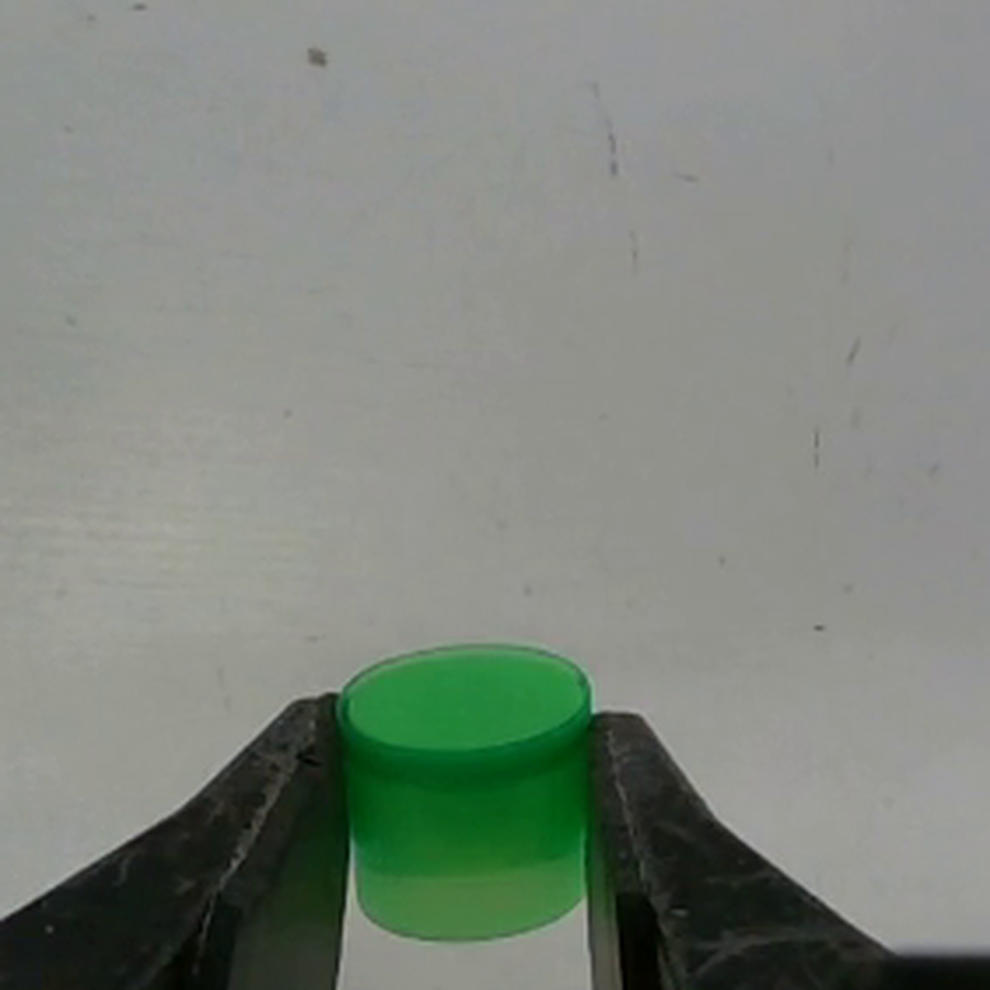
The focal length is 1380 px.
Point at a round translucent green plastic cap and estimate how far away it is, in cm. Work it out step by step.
Pixel: (463, 739)
Opposite edges: (465, 648), (465, 939)
Size in pixels = 939 − 648 = 291 px
Real size ≈ 3.1 cm
Depth = focal length × real size / size in pixels = 1380 × 3.1 / 291 = 14.7 cm
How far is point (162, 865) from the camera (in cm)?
9.8
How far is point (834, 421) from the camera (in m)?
0.53
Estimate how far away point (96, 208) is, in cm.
39.0
